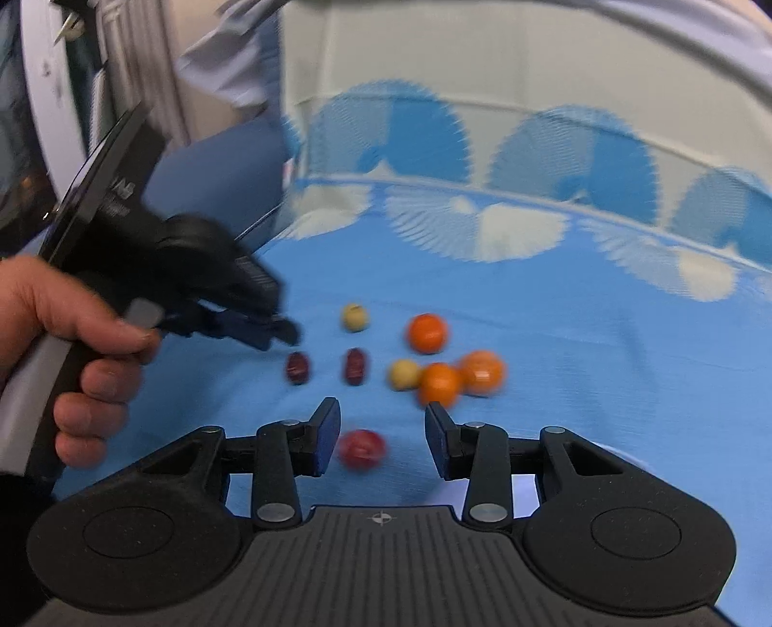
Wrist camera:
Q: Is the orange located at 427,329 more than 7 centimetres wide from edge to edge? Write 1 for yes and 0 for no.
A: 0
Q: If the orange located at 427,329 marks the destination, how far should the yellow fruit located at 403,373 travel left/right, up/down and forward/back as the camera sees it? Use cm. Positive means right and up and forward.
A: 2.3, 3.5, 2.8
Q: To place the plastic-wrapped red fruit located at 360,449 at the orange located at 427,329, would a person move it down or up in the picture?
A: up
